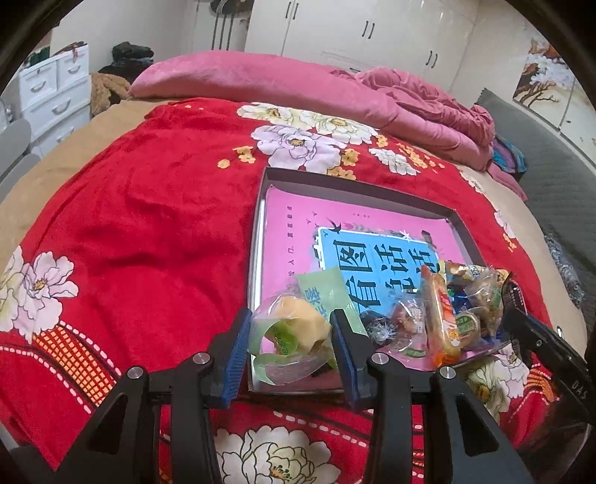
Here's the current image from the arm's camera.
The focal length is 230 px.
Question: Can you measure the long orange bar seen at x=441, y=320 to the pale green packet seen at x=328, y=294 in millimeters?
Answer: 114 millimetres

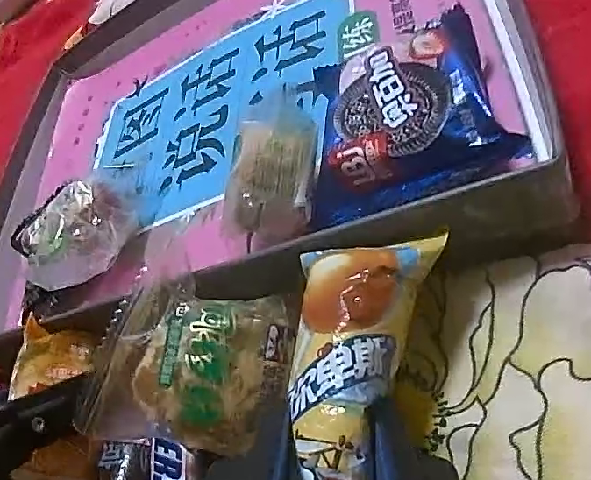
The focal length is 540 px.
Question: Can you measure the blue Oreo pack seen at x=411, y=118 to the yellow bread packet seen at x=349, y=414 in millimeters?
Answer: 85 millimetres

